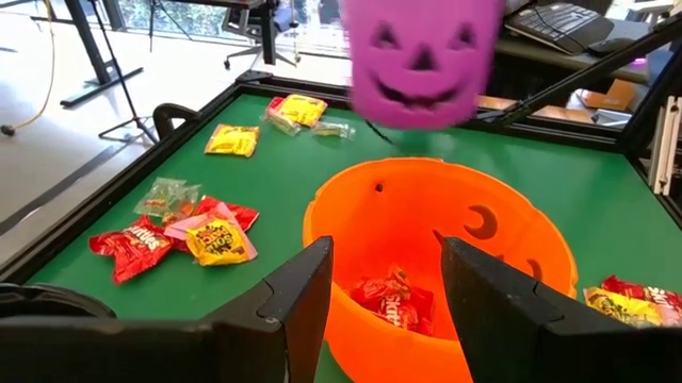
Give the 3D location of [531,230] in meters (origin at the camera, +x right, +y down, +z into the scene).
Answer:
(0.142, 0.027, 0.259)

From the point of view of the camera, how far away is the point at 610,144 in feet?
1.950

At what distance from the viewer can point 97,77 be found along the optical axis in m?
2.630

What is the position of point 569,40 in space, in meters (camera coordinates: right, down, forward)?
(0.546, -0.372, 0.825)

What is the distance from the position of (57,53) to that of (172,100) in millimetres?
1469

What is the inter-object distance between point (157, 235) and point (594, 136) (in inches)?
27.87

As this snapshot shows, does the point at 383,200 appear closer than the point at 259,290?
No

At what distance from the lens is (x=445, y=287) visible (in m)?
0.099

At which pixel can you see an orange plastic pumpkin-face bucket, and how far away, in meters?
(427,230), 0.333 meters

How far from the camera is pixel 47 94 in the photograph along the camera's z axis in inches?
96.83

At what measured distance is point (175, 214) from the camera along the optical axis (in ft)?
1.323

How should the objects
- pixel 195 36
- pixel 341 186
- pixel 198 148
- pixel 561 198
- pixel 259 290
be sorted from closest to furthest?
pixel 259 290 < pixel 341 186 < pixel 561 198 < pixel 198 148 < pixel 195 36

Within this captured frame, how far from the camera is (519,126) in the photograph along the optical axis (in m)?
0.622

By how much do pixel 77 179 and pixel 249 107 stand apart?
1.662 metres

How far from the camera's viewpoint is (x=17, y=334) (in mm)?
36

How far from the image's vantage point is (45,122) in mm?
2172

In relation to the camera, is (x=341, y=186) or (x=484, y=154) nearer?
(x=341, y=186)

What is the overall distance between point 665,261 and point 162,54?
3737 millimetres
